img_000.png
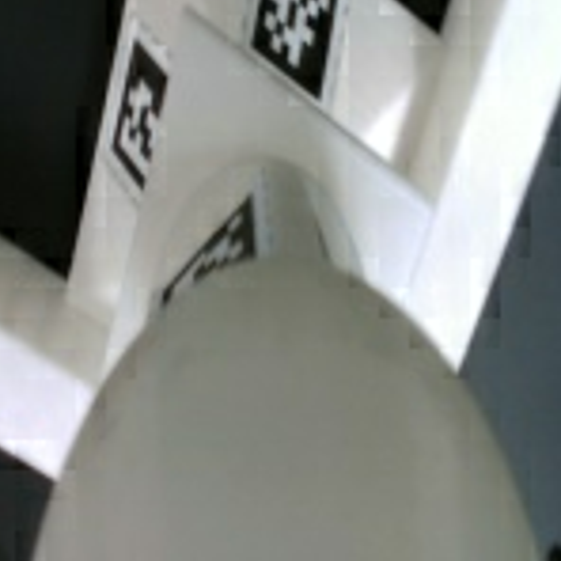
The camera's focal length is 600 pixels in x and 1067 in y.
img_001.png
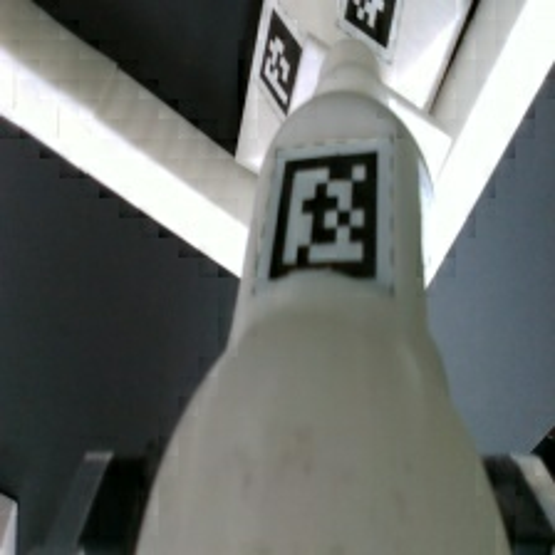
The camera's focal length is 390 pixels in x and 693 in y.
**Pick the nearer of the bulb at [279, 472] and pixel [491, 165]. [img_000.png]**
That's the bulb at [279, 472].

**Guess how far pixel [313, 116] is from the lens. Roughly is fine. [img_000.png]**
That's 0.12 meters.

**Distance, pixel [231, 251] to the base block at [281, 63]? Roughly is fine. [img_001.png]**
It comes to 0.06 meters.

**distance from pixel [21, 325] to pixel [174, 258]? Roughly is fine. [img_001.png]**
Around 0.13 meters.

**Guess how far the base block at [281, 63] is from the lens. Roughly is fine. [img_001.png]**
Approximately 0.18 meters.

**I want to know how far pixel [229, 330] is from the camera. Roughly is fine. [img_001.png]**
The depth is 0.27 meters.

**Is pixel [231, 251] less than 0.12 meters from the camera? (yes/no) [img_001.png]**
no

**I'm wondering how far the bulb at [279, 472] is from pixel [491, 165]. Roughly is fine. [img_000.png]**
They're about 0.12 meters apart.

